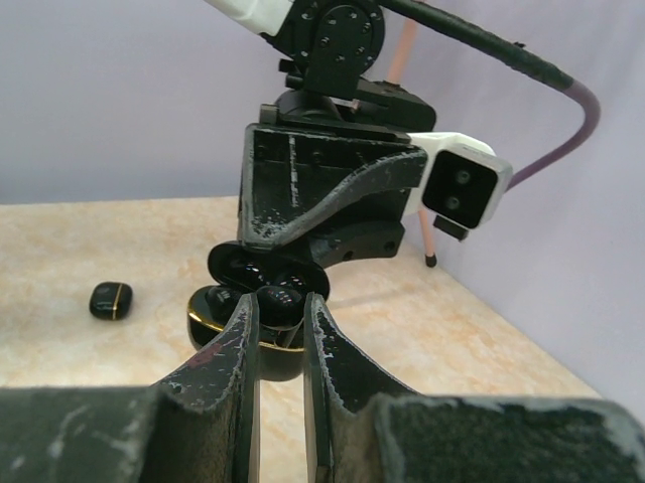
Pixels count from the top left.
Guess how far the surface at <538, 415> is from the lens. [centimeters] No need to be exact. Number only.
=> 3
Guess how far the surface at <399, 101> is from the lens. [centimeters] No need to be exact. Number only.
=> 32
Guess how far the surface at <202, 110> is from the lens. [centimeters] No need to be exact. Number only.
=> 76
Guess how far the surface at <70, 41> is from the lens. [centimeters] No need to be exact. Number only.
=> 60
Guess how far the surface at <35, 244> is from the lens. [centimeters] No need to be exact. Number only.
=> 55
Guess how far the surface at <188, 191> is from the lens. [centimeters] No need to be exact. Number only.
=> 83
